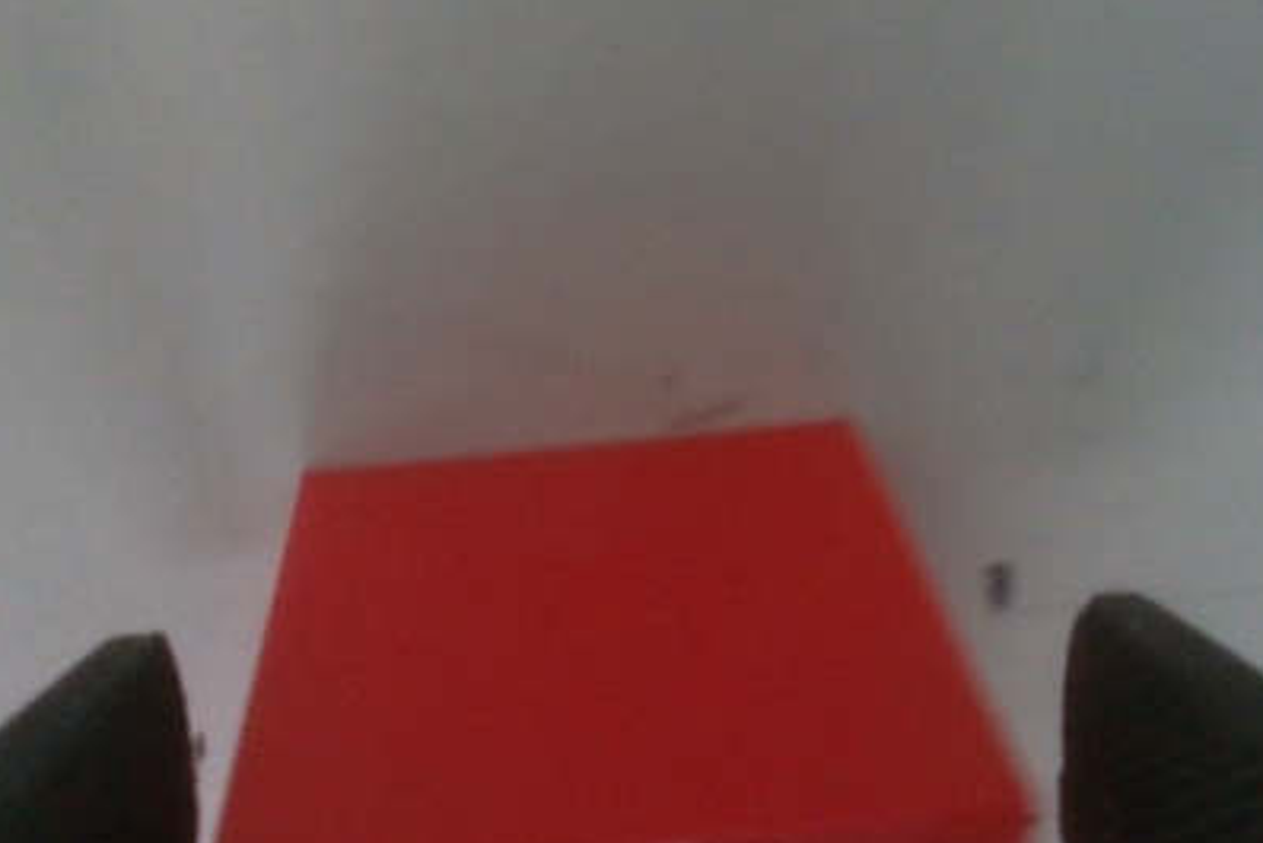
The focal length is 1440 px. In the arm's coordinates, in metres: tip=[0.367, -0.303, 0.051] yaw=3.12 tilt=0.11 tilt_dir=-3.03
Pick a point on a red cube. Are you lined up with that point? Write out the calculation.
Red cube: at (612, 666)
Going straight down, the gripper lands at: (656, 715)
Gap right in the image: about -0.004 m
Gap up in the image: about 0.011 m
Image right, in the arm's axes = (cos(yaw), sin(yaw)) = (cos(3.12), sin(3.12)) = (-1.000, 0.022)
Image up, in the arm's axes = (-sin(yaw), cos(yaw)) = (-0.022, -1.000)
Move = gap right * image right + gap up * image up = -0.004 * (-1.000, 0.022) + 0.011 * (-0.022, -1.000) = (0.004, -0.011) m
Goal = tip + move = (0.367, -0.303) + (0.004, -0.011) = (0.371, -0.314) m
Length of the move = sqrt(0.004^2 + (-0.011)^2) = 0.012 m
Lined up (within 0.02 m)? 0.012 < 0.02, so yes
